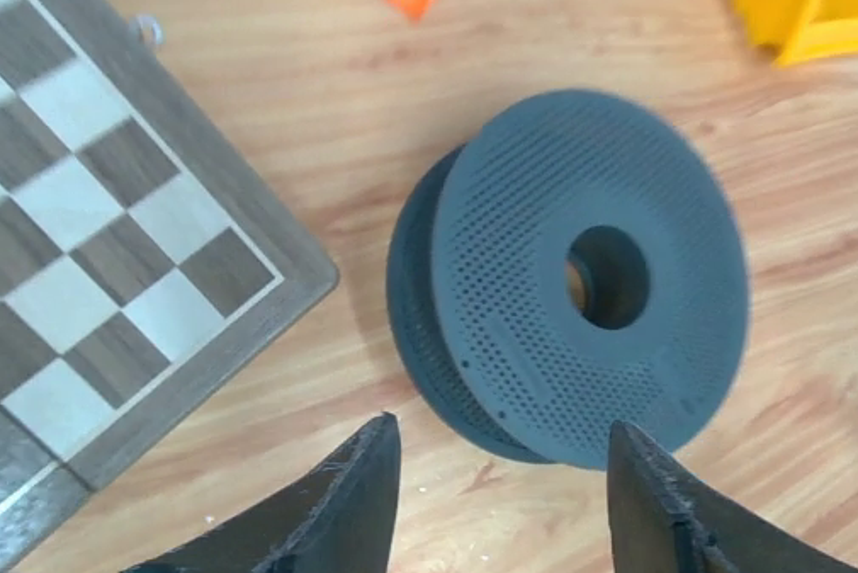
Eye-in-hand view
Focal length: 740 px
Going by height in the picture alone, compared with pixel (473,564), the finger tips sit higher.
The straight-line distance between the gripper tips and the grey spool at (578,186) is 25 centimeters.
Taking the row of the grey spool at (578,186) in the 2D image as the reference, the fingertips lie below it.
